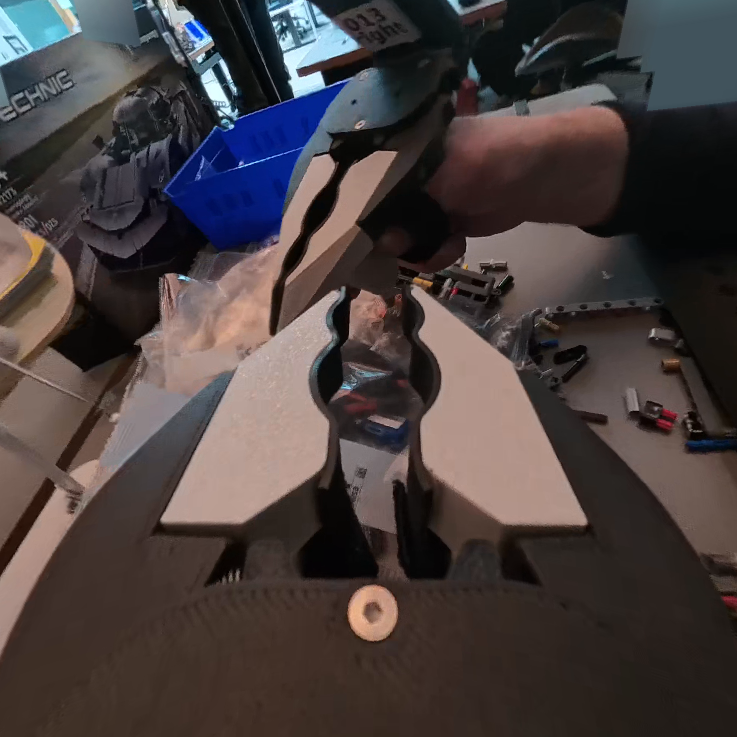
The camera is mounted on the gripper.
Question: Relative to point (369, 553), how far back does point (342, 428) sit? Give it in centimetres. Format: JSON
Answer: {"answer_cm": 5.1}

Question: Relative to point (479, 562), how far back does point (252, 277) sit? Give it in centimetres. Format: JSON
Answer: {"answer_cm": 35.7}

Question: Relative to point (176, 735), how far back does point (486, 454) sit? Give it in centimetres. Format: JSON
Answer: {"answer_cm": 3.1}

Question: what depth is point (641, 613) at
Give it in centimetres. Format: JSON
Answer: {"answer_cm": 5.5}

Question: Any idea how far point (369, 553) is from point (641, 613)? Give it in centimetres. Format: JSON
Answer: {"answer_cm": 20.7}

